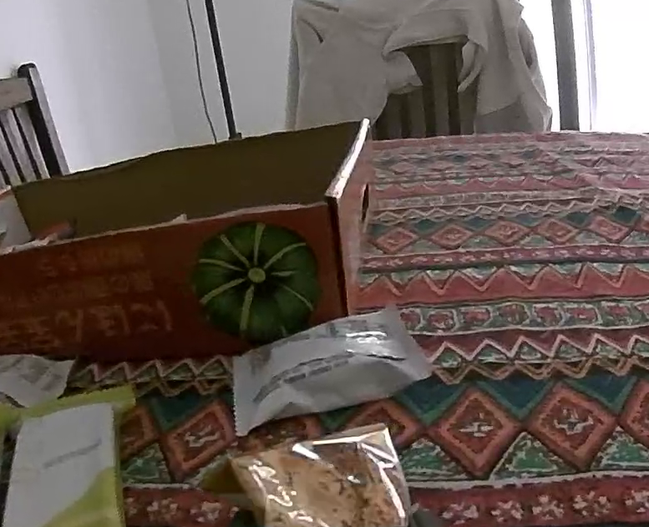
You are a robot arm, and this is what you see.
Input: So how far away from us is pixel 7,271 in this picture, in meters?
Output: 0.29
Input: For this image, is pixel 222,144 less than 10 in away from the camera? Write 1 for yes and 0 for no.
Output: 0
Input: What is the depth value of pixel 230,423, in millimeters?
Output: 245
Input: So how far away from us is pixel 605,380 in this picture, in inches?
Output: 9
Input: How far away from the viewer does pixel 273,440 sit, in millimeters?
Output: 231
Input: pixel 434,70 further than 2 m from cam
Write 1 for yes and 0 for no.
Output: 0
